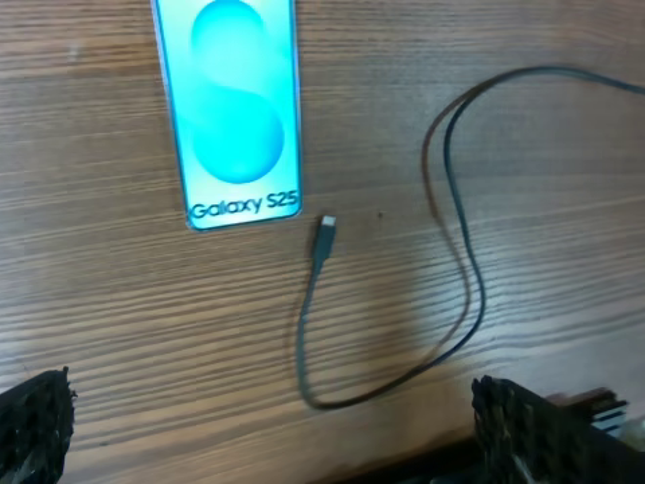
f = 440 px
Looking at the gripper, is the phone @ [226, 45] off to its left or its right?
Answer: left
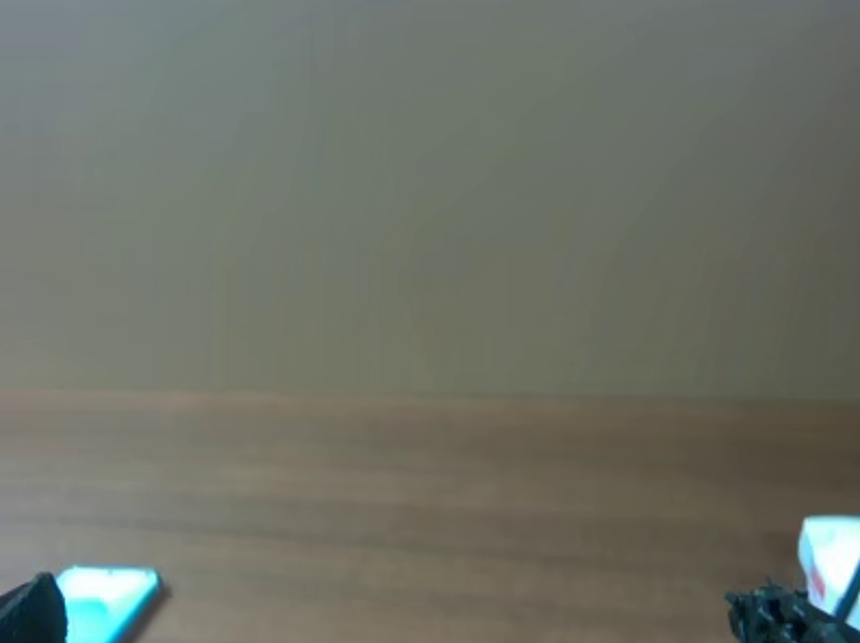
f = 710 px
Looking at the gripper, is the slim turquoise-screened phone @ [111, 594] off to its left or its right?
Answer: left
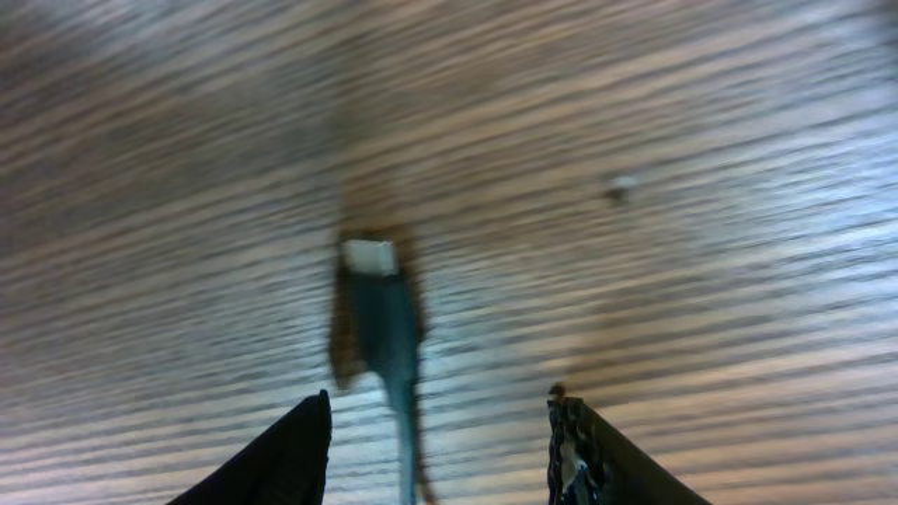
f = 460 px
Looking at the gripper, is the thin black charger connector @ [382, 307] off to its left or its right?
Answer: left
